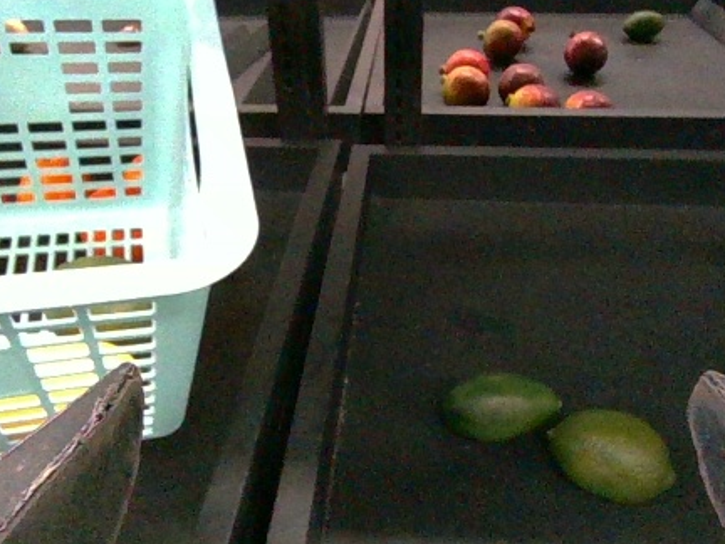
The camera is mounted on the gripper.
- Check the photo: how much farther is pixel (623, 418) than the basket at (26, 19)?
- 10.7 centimetres.
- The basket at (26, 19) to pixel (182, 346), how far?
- 25.9 centimetres.
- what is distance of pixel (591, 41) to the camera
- 116.4 centimetres.
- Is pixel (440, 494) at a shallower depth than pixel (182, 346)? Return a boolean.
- False
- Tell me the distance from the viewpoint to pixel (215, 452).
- 56.1 centimetres.
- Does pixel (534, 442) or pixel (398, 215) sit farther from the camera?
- Pixel (398, 215).
